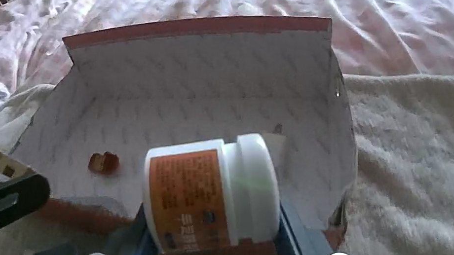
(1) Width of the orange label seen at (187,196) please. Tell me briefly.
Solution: It's about 22 mm across.
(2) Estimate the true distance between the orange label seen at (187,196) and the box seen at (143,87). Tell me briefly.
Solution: Best guess: 250 mm.
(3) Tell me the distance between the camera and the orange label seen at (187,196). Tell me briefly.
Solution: Maybe 90 mm.
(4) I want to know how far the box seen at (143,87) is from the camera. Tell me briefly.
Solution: Somewhere near 322 mm.
